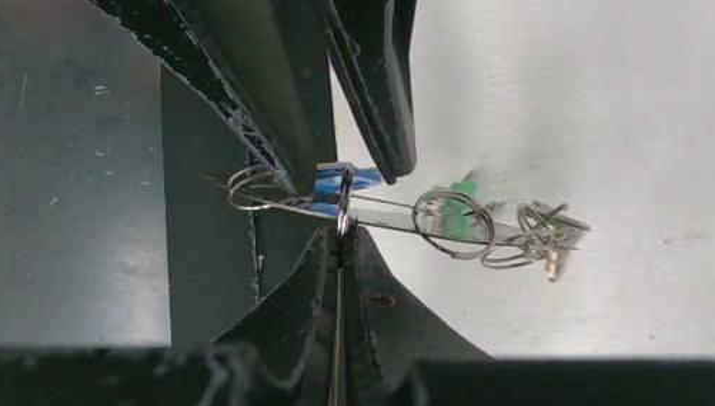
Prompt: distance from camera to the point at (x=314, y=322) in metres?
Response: 0.089 m.

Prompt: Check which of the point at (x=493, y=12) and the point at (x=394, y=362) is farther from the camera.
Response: The point at (x=493, y=12).

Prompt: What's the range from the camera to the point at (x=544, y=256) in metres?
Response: 0.370 m.

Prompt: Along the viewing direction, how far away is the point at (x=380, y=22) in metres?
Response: 0.125 m.

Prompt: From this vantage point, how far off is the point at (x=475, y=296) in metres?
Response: 0.379 m.

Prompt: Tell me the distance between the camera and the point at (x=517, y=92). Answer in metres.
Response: 0.379 m.

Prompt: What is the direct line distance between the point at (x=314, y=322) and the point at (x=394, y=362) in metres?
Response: 0.019 m.

